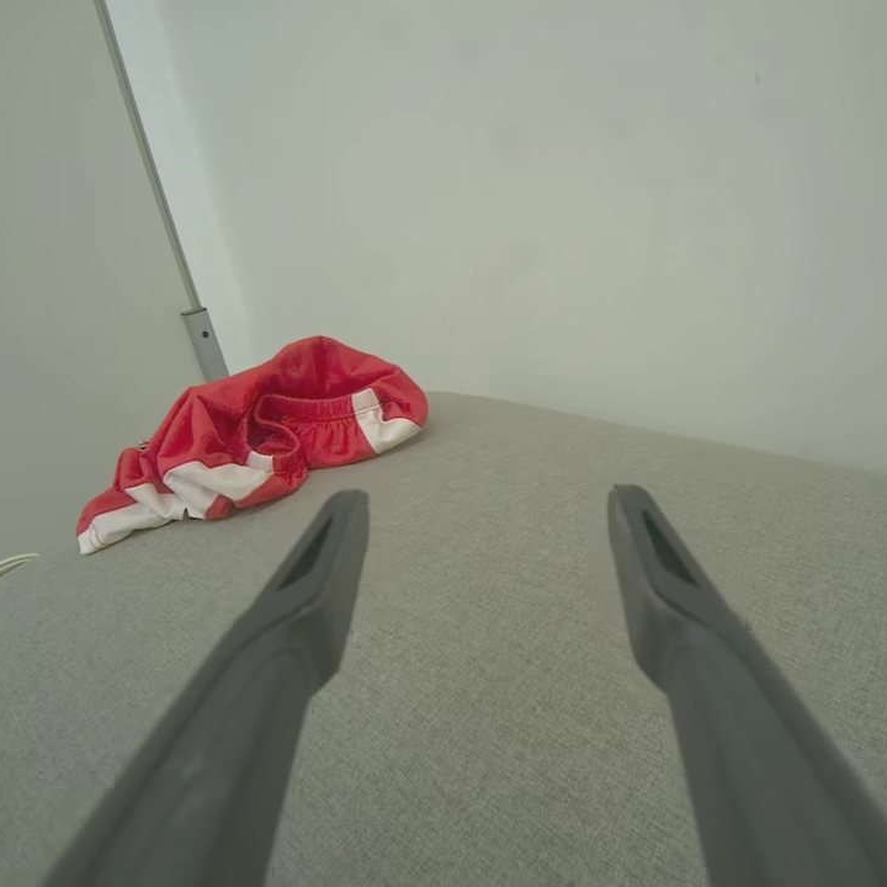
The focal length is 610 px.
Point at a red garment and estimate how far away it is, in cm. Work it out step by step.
Pixel: (263, 439)
Opposite edges: (85, 507), (402, 371)
Size in the image = sqrt((402 - 85)**2 + (507 - 371)**2) = 345 px
True size ~ 24.5 cm
Depth = focal length * true size / size in the image = 610 * 24.5 / 345 = 43.3 cm
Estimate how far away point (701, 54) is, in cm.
47.8
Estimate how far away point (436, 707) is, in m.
0.24
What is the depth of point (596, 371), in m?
0.67
